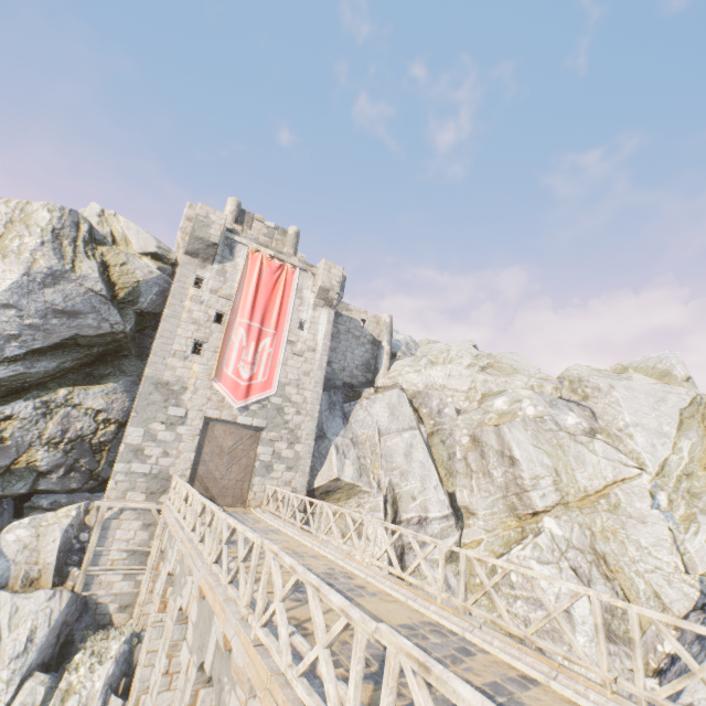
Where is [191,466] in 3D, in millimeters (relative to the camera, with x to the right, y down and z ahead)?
(-7511, 5255, 16406)

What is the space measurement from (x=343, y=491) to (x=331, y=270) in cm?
1324

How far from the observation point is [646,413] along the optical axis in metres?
20.0

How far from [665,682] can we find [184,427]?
20.8 m

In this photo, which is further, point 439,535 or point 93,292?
point 439,535

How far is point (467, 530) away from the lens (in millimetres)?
19438

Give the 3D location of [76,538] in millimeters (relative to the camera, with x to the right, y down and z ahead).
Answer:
(-11449, 7701, 14625)

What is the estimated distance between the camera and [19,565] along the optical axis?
1297 cm

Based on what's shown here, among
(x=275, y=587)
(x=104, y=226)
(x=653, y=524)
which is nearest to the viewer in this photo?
(x=275, y=587)

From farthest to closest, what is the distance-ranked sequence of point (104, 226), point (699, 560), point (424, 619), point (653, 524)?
1. point (104, 226)
2. point (653, 524)
3. point (699, 560)
4. point (424, 619)

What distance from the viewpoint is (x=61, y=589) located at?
42.2 feet

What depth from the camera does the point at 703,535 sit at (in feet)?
49.6

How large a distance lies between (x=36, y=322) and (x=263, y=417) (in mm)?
10380

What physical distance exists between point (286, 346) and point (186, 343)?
17.0 feet

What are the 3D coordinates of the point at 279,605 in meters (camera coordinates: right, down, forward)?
(-0.97, 3.32, 4.64)

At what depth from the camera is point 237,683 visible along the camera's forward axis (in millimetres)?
5145

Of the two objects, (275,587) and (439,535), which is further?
(439,535)

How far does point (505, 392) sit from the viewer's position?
2388cm

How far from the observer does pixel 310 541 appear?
1190 centimetres

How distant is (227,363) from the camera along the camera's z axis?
1808cm

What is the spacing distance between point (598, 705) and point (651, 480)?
17.1 m

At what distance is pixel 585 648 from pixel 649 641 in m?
2.39

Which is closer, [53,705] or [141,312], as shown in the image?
[53,705]
